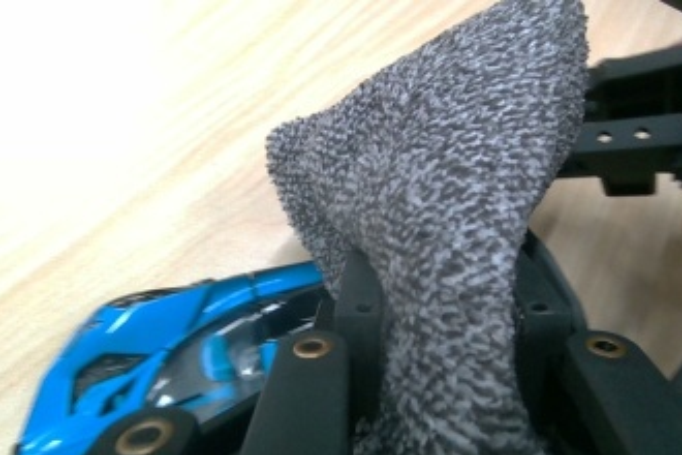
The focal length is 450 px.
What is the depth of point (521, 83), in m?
0.085
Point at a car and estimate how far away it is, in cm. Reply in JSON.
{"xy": [174, 346], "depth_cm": 11.7}
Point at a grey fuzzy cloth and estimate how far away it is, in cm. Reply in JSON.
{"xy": [414, 170], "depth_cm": 8.1}
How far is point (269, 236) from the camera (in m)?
0.165
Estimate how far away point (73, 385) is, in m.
0.112
